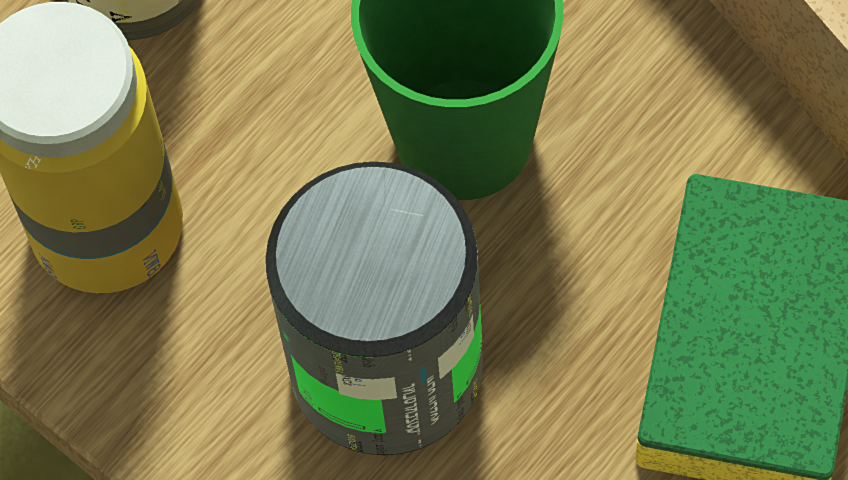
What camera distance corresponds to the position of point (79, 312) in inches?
41.89

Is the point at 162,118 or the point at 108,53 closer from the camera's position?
the point at 108,53

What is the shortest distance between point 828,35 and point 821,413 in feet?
0.464

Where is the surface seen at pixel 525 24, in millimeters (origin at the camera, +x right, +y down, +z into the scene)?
(39, -82, 1039)

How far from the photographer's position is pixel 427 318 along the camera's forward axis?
0.938 m

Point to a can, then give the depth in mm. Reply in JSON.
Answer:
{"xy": [378, 306], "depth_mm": 941}

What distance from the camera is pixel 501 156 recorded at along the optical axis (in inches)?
40.92

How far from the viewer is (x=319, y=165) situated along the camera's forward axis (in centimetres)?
108.6

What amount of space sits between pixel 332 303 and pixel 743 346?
168mm

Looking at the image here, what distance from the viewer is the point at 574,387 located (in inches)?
41.08

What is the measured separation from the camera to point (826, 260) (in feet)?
3.373

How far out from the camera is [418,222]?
0.953m

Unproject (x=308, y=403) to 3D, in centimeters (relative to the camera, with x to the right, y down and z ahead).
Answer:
(-4.3, 6.1, 101.5)

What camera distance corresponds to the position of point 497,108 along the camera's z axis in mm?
987

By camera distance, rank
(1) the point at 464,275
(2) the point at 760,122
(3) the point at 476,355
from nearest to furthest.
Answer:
(1) the point at 464,275, (3) the point at 476,355, (2) the point at 760,122

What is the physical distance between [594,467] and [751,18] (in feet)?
0.629

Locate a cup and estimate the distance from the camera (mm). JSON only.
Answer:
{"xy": [459, 68], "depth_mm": 1087}

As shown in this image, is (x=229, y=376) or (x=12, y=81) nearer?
(x=12, y=81)

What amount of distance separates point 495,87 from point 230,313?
140 mm
